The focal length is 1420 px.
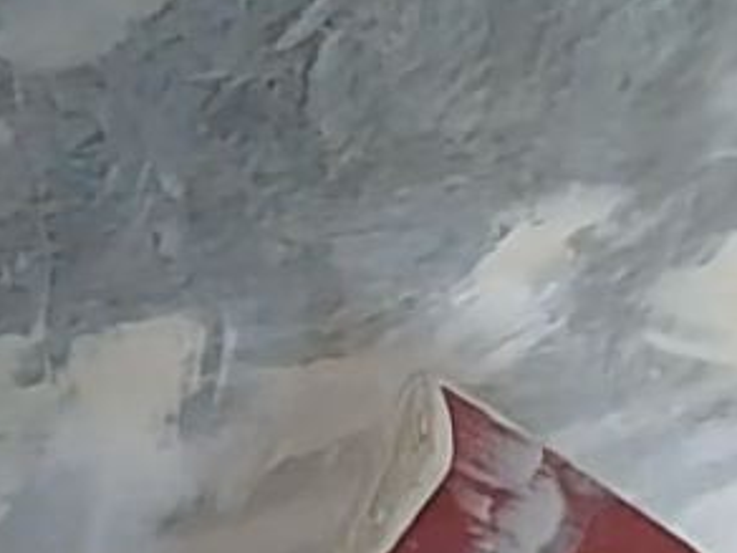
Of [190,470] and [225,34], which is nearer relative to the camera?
[225,34]

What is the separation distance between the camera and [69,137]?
293 millimetres

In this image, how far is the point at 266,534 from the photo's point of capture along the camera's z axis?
1.368 feet

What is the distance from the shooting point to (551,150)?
1.188 feet

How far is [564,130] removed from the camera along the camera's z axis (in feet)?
1.178

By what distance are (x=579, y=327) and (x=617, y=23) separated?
0.353 ft

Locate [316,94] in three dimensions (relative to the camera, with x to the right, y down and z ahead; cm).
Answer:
(-1.1, -4.0, 31.6)

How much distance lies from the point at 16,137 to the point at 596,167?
15.7cm

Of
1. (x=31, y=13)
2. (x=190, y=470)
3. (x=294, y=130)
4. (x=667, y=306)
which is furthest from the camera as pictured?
(x=667, y=306)

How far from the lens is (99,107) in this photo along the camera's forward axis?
0.292 metres

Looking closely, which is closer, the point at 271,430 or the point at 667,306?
the point at 271,430

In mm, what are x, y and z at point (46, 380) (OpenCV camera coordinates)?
(-77, 25, 334)

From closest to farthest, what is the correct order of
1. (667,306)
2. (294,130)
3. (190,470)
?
(294,130)
(190,470)
(667,306)

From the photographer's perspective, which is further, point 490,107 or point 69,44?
point 490,107

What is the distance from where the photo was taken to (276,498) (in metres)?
0.408

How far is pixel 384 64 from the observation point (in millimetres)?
319

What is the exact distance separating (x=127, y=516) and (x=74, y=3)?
16.3cm

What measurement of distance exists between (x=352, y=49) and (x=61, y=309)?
0.088 metres

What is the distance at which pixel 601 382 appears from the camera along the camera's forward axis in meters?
0.447

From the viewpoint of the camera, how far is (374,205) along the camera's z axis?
347mm

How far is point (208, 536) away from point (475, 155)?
5.51 inches

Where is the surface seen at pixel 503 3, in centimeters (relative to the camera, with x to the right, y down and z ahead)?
(3.0, -6.0, 32.2)

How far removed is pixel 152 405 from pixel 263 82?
0.314 feet
